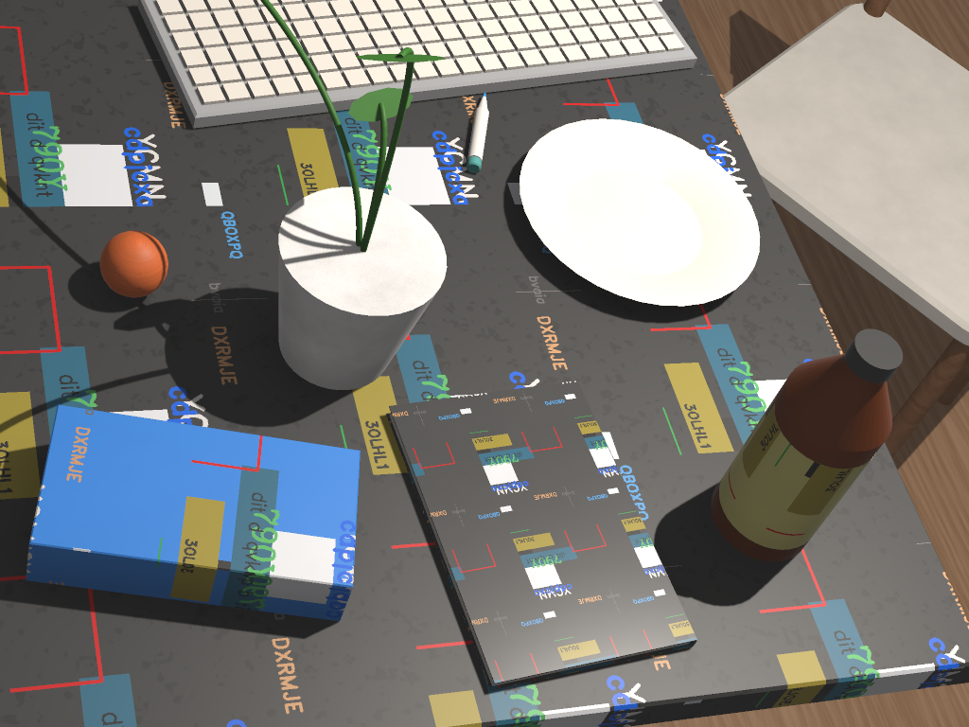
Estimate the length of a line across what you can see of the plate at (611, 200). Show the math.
Real size ≈ 18.6 cm
Edge pixels: (524, 162), (755, 263)
Size in pixels = √((755 - 524)² + (263 - 162)²) = 252 px
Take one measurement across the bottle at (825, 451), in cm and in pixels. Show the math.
Real size ≈ 6.7 cm
Edge pixels: (767, 408), (858, 476)
Size in pixels = √((858 - 767)² + (476 - 408)²) = 114 px
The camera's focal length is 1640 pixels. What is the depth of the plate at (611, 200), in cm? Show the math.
Depth = focal length · real size / size in pixels = 1640 · 18.6 / 252 = 121.0 cm
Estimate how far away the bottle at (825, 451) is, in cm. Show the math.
Depth = focal length · real size / size in pixels = 1640 · 6.7 / 114 = 96.4 cm
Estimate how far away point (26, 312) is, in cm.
103.1
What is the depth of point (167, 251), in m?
1.093
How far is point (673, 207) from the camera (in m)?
1.244
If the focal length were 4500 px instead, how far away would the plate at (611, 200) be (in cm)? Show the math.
Depth = focal length · real size / size in pixels = 4500 · 18.6 / 252 = 332.1 cm
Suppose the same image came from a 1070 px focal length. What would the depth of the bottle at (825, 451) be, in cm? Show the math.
Depth = focal length · real size / size in pixels = 1070 · 6.7 / 114 = 62.9 cm
